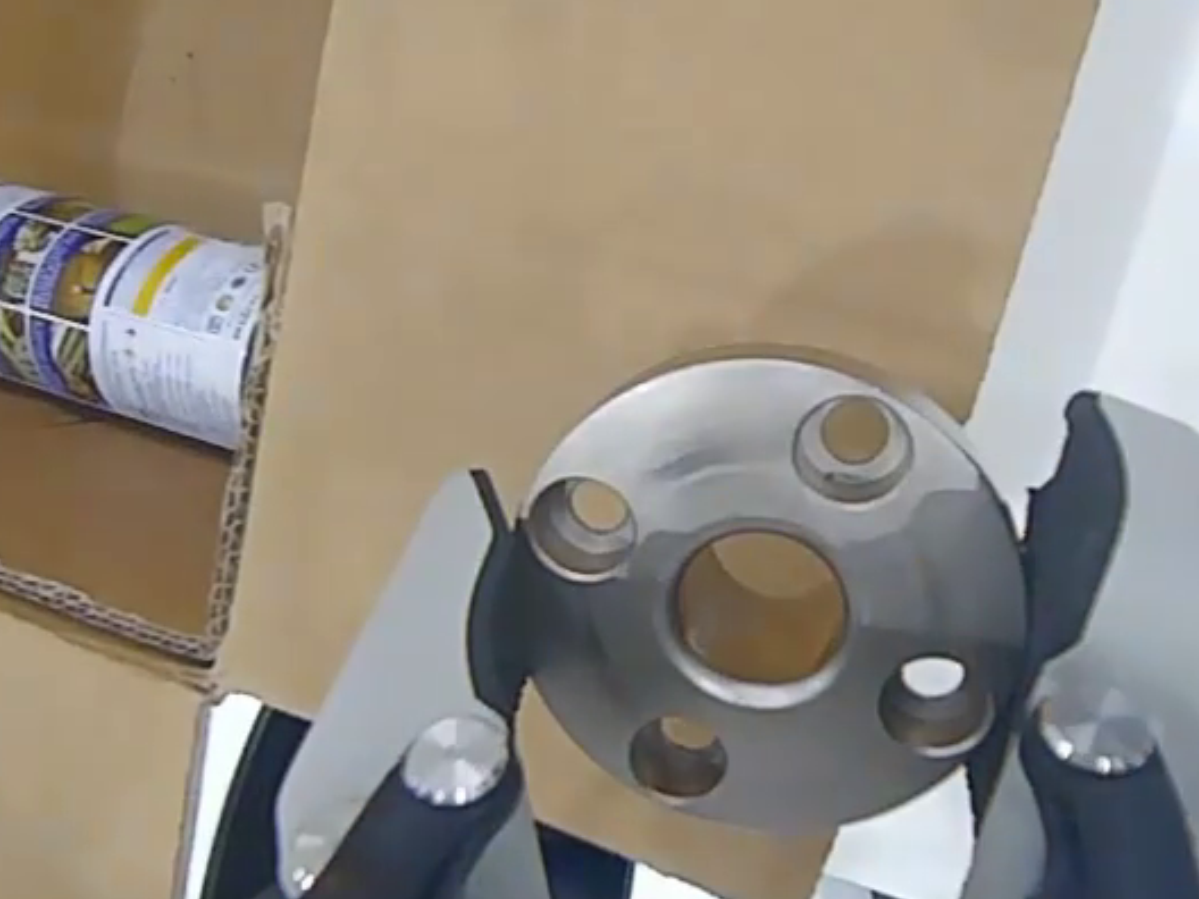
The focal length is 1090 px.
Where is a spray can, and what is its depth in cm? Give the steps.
Pixel: (73, 305)
Edges: (31, 391), (81, 203)
Apparent size = √((81 - 31)² + (391 - 203)²) = 195 px
Real size ≈ 6.0 cm
Distance = focal length · real size / apparent size = 1090 · 6.0 / 195 = 33.5 cm
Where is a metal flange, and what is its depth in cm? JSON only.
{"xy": [857, 580], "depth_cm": 11.1}
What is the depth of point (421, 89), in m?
0.177
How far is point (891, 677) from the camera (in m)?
0.115
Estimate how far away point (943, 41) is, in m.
0.151
